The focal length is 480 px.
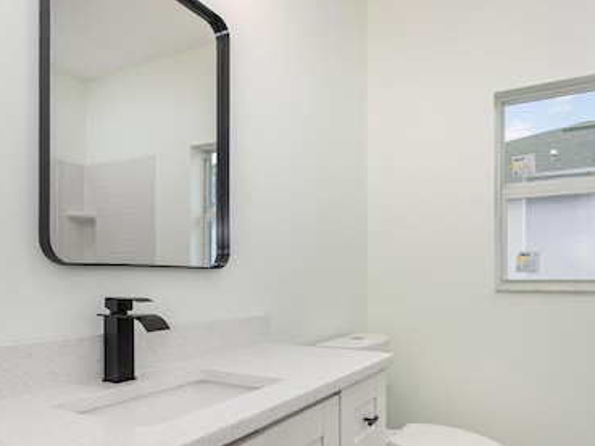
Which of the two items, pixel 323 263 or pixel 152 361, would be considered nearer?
pixel 152 361

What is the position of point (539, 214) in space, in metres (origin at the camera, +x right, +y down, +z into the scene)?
(1.17, -0.04, 2.23)

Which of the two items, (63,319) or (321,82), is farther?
(321,82)

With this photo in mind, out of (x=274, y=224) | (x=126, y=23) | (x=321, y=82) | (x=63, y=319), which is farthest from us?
(x=321, y=82)

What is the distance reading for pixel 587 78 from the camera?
6.91 feet

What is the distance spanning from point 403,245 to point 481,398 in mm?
852

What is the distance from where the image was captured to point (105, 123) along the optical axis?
1.30 meters

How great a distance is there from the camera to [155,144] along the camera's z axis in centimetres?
144

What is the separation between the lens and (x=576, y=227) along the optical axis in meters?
2.14

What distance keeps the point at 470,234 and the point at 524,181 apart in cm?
36

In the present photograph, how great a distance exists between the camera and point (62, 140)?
1.19m

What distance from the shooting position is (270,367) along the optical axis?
1.30 meters

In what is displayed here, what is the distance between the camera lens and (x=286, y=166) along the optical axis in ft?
6.50

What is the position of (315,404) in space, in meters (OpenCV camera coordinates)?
(0.04, 0.43, 1.09)

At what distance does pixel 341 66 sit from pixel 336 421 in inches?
71.1

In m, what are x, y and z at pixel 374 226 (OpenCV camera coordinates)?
(0.43, 0.02, 2.59)

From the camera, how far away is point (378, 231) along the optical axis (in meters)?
2.58

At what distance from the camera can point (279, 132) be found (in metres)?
1.96

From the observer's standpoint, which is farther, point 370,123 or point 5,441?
point 370,123

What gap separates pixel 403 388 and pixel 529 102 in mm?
1571

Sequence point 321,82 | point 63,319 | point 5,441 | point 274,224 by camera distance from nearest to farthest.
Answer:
point 5,441 → point 63,319 → point 274,224 → point 321,82

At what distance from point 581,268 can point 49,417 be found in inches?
84.8

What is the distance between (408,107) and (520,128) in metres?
0.57
